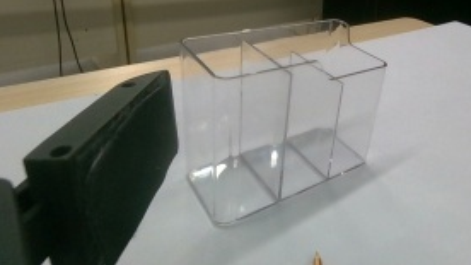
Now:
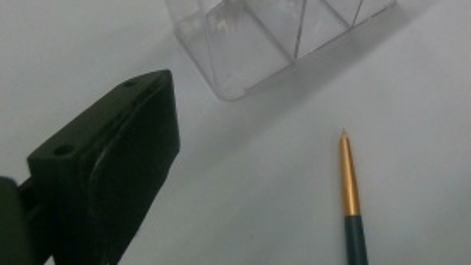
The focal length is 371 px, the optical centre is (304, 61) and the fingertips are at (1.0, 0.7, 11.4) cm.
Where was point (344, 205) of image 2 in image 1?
out of view
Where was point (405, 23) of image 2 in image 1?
[373, 177]
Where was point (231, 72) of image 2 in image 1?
[226, 205]
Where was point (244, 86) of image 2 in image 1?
[236, 216]
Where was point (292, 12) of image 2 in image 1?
[277, 162]
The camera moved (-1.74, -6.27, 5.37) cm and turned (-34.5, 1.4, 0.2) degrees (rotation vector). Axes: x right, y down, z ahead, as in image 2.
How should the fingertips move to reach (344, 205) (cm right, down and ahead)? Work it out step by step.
Same point in image 1: out of view, so can't triangulate
Estimated depth ≈ 16.5 cm
Right of the camera = (x − centre x) × depth / focal length = (344 − 304) × 16.5 / 371 = 1.8 cm
Down from the camera = (y − centre y) × depth / focal length = (205 − 61) × 16.5 / 371 = 6.4 cm
Offset = (right, down, depth) − fingertips = (1.8, 6.4, 16.5) − (1.0, 0.7, 11.4) = (0.8, 5.7, 5.1) cm
Would closing now pinch that exact spot? no
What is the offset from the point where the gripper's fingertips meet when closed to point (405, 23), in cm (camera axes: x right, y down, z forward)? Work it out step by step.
Same point in image 1: (373, 177)
Lens distortion: small
Corrected for the turn = (373, 177) rotated by (34.5, -1.4, -0.2) degrees = (363, -54)
Disparity in y = -54 − 23 = -77 px
Pixels from centre = -54 − 61 = -115 px
Depth = (focal length × move down − pixels from centre × move ahead) / disparity = (371 × (-6.27) − (-115) × 5.37) / (-77) = (-2326.17 − (-617.55)) / (-77) = -1708.62 / (-77) = 22.2 cm
Right of the camera = (x − centre x) × depth / focal length = (405 − 304) × 22.2 / 371 = 6.0 cm
Down from the camera = (y − centre y) × depth / focal length = (23 − 61) × 22.2 / 371 = -2.3 cm
Offset = (right, down, depth) − fingertips = (6.0, -2.3, 22.2) − (1.0, 0.7, 11.4) = (5.0, -3.0, 10.8) cm
Would closing now pinch that exact spot? no
